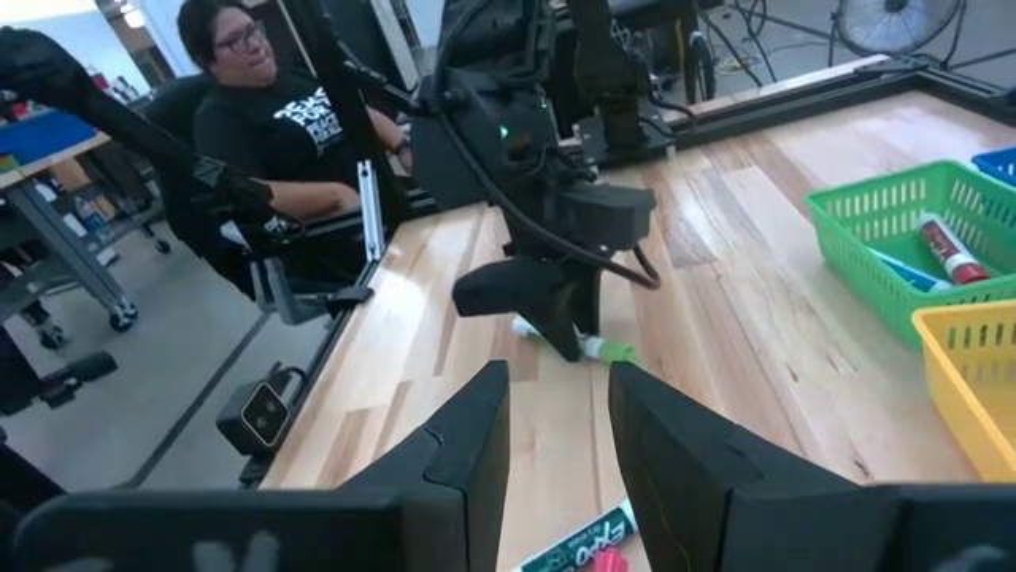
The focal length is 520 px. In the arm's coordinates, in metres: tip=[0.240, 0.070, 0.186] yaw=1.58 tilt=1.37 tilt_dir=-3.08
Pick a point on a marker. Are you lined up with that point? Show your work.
Marker: pixel (600, 534)
Spot straight below the gripper: below the picture
Error right in the picture ≈ -0.009 m
Error up in the picture ≈ 0.086 m
Picture right, in the arm's axes = (cos(yaw), sin(yaw)) = (cos(1.58), sin(1.58)) = (-0.009, 1.000)
Picture up, in the arm's axes = (-sin(yaw), cos(yaw)) = (-1.000, -0.009)
Move = error right · picture right + error up · picture up = -0.009 · (-0.009, 1.000) + 0.086 · (-1.000, -0.009) = (-0.086, -0.010) m
Target = tip + move = (0.240, 0.070) + (-0.086, -0.010) = (0.154, 0.060) m
Distance to move = √((-0.086)² + (-0.010)²) = 0.087 m
Lined up (within 0.02 m)? 0.087 ≥ 0.02, so no
